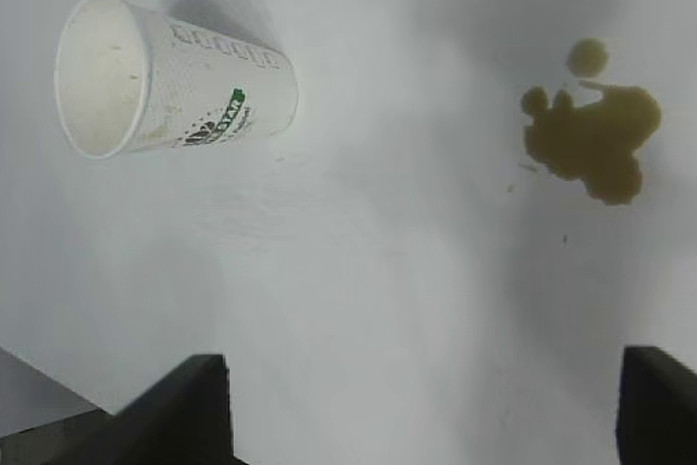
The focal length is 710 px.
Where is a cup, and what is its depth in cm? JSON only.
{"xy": [147, 80], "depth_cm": 30.7}
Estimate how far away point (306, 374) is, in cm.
43.1
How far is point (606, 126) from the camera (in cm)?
32.5
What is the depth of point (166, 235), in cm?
50.4
